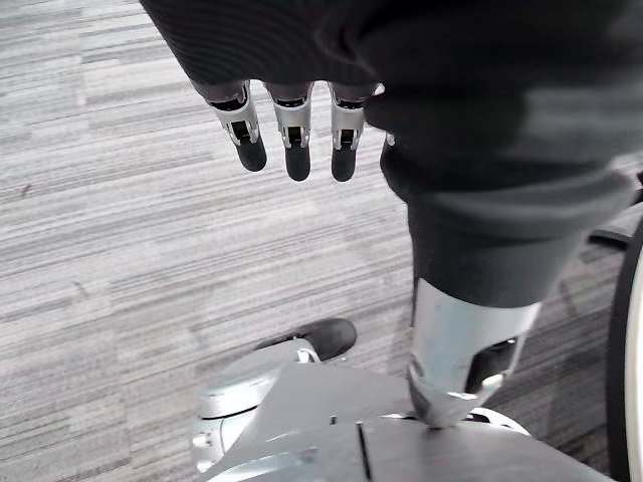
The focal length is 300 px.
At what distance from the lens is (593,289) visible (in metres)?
0.64

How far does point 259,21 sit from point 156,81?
76.7 cm

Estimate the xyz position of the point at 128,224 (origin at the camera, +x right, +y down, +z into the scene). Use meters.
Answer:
(-0.381, -0.049, 0.574)

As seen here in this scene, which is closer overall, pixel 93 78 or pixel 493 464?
pixel 493 464

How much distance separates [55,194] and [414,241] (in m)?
0.74

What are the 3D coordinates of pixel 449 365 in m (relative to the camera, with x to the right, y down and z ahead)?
(0.032, 0.031, 0.083)

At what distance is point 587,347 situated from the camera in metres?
0.60

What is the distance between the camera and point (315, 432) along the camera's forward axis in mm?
138

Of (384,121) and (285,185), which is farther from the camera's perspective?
(285,185)

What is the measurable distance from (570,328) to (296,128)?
2.292ft

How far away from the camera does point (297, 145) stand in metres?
0.18

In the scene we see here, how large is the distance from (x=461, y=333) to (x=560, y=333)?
2.246 ft

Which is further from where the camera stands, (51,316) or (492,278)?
(51,316)

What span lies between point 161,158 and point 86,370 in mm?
408

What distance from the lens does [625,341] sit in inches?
9.89

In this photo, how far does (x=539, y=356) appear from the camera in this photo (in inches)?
22.71

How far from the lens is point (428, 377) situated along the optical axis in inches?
3.51

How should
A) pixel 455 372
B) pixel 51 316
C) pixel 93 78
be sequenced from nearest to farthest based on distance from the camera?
pixel 455 372 → pixel 51 316 → pixel 93 78

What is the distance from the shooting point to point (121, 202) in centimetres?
58.5

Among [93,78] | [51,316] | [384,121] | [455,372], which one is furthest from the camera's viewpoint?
[93,78]

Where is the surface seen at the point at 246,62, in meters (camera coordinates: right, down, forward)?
(-0.023, -0.052, 0.085)

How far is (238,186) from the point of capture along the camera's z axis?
623mm

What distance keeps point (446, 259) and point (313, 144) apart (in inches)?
25.92
